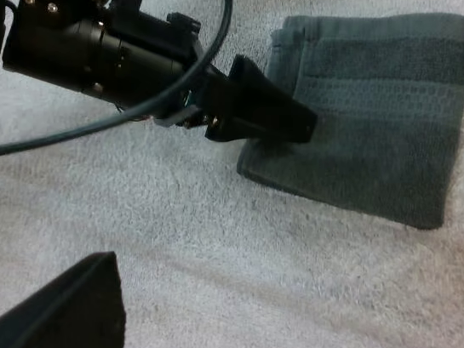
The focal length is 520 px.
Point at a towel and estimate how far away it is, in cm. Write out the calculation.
Pixel: (386, 82)
Edges: (337, 205), (376, 19)
Apparent span = sqrt((376 - 337)^2 + (205 - 19)^2) = 190 px
Actual span ≈ 14.8 cm
Depth = focal length * actual span / apparent span = 520 * 14.8 / 190 = 40.5 cm
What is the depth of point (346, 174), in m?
0.39
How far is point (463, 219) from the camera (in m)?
0.35
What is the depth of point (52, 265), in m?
0.48
